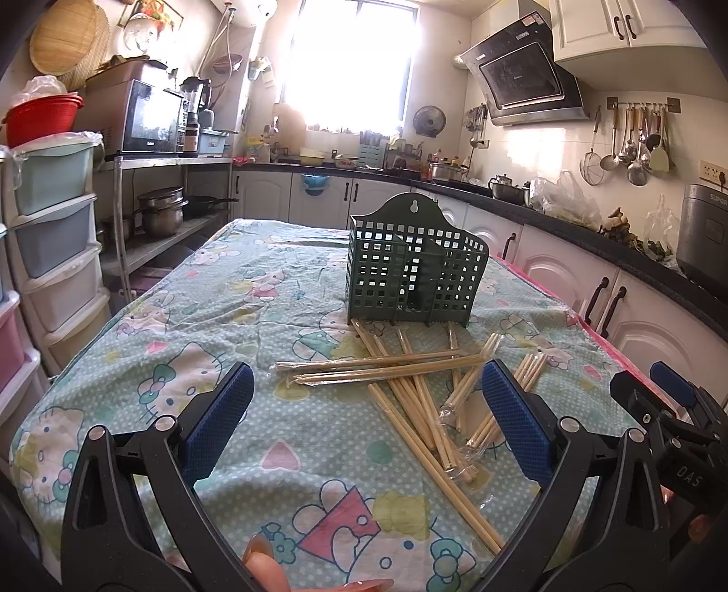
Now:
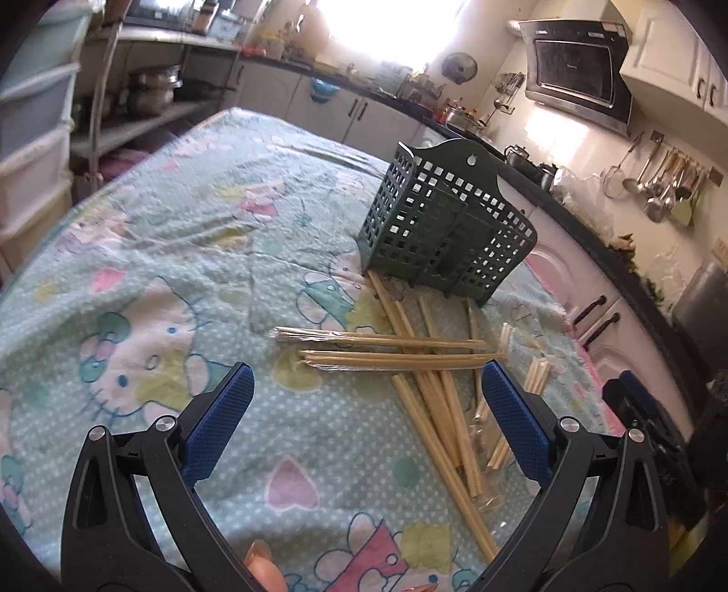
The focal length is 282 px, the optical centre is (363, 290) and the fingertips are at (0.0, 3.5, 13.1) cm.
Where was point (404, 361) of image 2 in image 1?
[377, 372]
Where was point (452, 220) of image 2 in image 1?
[403, 261]
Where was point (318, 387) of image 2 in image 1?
[306, 397]
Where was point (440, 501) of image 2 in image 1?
[414, 476]
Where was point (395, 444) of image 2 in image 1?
[368, 431]
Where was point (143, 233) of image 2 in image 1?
[179, 320]
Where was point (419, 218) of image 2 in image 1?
[377, 268]
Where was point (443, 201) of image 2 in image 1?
[390, 249]
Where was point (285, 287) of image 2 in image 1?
[284, 340]
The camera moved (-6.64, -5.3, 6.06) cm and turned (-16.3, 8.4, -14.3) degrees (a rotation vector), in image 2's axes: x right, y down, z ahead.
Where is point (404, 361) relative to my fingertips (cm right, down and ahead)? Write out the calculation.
In image 1: (377, 372)
Lens distortion: small
Corrected for the turn = (377, 372) rotated by (16.3, -8.4, 14.3) degrees = (326, 286)
Disparity in x = 326 - 404 = -78 px
Pixels from centre = 326 - 363 = -37 px
Depth = (focal length · move right - pixels from centre · move ahead) / disparity = (282 · (-6.64) - (-37) · 6.06) / (-78) = (-1872.48 - (-224.22)) / (-78) = -1648.26 / (-78) = 21.1 cm
Right of the camera ≈ 3.2 cm
Down from the camera ≈ 5.5 cm
Offset = (right, down, depth) - fingertips = (3.2, 5.5, 21.1) - (0.0, 3.5, 13.1) = (3.2, 2.0, 8.0) cm
Between the fingers? no
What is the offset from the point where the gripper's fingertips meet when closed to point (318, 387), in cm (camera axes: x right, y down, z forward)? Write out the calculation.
In image 1: (306, 397)
Lens distortion: small
Corrected for the turn = (306, 397) rotated by (16.3, -8.4, 14.3) degrees = (251, 294)
Disparity in y = 294 - 387 = -93 px
Pixels from centre = 294 - 290 = 4 px
Depth = (focal length · move down - pixels from centre · move ahead) / disparity = (282 · (-5.3) - 4 · 6.06) / (-93) = (-1494.6 - 24.24) / (-93) = -1518.84 / (-93) = 16.3 cm
Right of the camera ≈ -2.7 cm
Down from the camera ≈ 5.8 cm
Offset = (right, down, depth) - fingertips = (-2.7, 5.8, 16.3) - (0.0, 3.5, 13.1) = (-2.7, 2.3, 3.2) cm
Between the fingers? no
